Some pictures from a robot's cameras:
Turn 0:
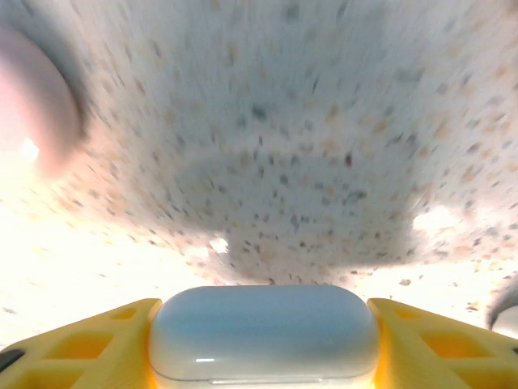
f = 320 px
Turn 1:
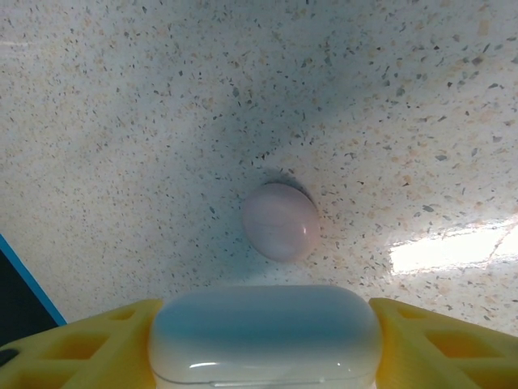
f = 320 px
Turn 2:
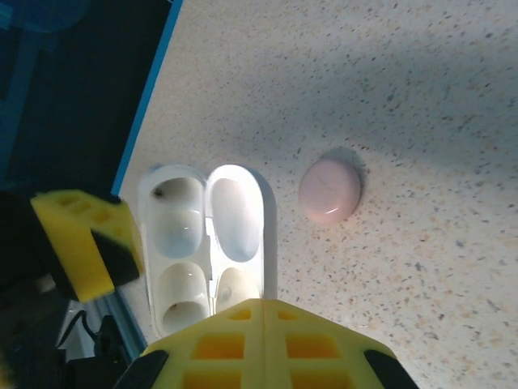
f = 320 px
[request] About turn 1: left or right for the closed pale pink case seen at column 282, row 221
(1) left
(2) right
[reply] (2) right
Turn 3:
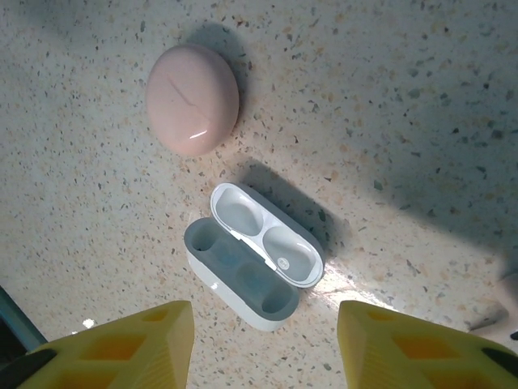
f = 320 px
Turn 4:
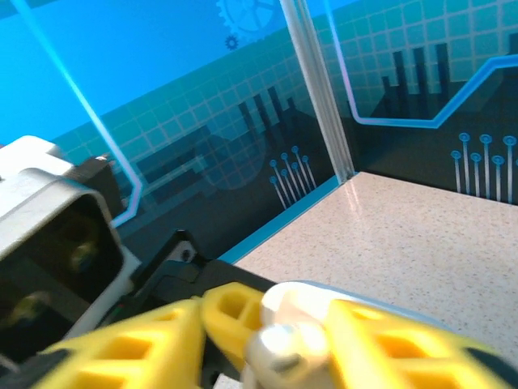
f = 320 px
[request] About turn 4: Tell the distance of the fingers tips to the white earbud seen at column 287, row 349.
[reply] 1.7 cm.
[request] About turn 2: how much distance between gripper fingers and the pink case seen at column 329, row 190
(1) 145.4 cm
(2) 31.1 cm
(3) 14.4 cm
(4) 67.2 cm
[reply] (3) 14.4 cm
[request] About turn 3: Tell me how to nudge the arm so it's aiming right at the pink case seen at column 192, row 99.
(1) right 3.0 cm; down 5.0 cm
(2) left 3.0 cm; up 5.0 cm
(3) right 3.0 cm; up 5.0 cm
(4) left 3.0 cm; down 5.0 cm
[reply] (2) left 3.0 cm; up 5.0 cm
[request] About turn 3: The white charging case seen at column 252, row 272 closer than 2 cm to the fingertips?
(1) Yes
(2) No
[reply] (2) No
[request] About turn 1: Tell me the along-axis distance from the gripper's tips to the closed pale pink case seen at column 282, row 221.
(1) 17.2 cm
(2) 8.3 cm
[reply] (2) 8.3 cm
